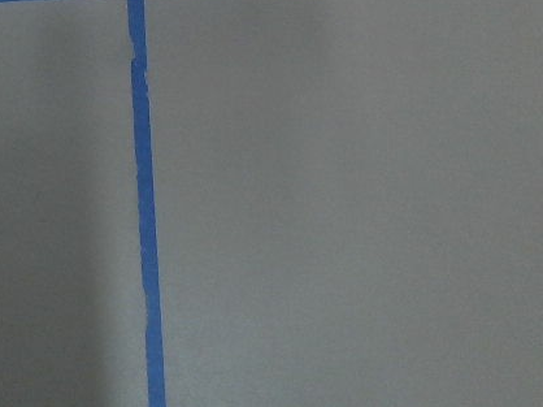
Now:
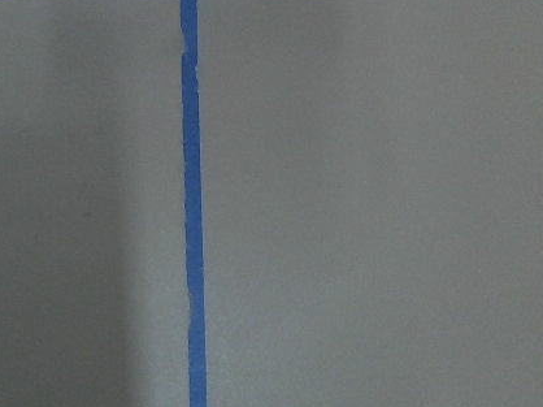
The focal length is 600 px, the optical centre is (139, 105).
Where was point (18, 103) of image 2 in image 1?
out of view
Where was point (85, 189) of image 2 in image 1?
[39, 196]
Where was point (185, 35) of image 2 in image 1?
[133, 42]
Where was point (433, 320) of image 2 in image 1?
[382, 312]
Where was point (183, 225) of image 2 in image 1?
[138, 228]
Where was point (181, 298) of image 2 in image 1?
[137, 300]
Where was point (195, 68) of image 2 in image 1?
[144, 73]
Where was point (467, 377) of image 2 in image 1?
[417, 367]
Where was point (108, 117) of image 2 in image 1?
[61, 124]
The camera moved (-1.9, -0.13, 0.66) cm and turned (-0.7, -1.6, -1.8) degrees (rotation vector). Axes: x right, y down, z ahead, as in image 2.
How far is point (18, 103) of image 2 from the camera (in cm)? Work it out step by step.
Same point in image 1: out of view, so can't triangulate
Depth ~ 36.5 cm
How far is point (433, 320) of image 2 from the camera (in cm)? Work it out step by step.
Same point in image 1: (382, 312)
Lens distortion: small
Corrected for the turn = (382, 312) rotated by (0.7, 1.6, 1.8) degrees = (394, 314)
Disparity in x = 394 - 433 = -39 px
Pixels from centre = 394 - 139 = 255 px
Depth = (focal length * move right - pixels from centre * move ahead) / disparity = (600 * (-1.9) - 255 * 0.66) / (-39) = (-1140 - 168.3) / (-39) = -1308.3 / (-39) = 33.5 cm
